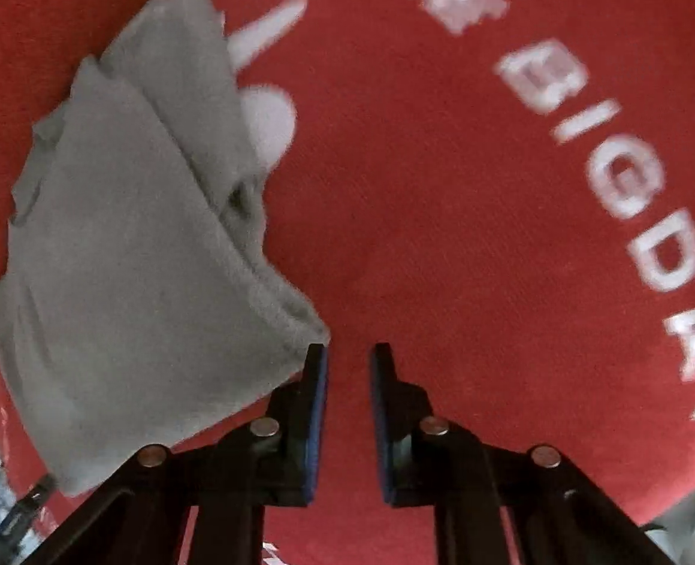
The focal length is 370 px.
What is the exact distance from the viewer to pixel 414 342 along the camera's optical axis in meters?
0.14

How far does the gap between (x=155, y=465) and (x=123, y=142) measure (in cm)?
18.6

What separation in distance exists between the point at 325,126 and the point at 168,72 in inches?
4.22

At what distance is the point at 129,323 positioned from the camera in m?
0.18

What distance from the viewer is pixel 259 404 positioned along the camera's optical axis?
0.16 m

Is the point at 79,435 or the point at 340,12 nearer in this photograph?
the point at 340,12

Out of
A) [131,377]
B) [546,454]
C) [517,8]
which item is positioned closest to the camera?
[546,454]

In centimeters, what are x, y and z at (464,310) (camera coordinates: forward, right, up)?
(13.3, 4.3, -1.1)

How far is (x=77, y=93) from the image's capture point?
196 mm

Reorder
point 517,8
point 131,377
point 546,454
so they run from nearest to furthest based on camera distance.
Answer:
1. point 546,454
2. point 517,8
3. point 131,377

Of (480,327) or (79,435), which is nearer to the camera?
(480,327)

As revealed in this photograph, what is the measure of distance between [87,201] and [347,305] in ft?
0.61

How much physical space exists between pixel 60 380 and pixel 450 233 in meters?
0.28

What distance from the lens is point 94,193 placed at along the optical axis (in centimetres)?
19.0

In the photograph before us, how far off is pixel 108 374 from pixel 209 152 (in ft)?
0.51

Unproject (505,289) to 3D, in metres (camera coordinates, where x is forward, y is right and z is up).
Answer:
(0.128, 0.059, -0.003)

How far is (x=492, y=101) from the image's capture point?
12.5 centimetres

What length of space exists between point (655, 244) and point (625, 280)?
0.83 inches

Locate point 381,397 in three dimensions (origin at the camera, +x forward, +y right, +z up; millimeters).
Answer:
(94, 9, -31)

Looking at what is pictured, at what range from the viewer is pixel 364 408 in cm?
14.7

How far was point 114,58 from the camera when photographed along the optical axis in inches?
7.33

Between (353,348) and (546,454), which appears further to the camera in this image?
(353,348)

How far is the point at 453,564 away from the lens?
45mm
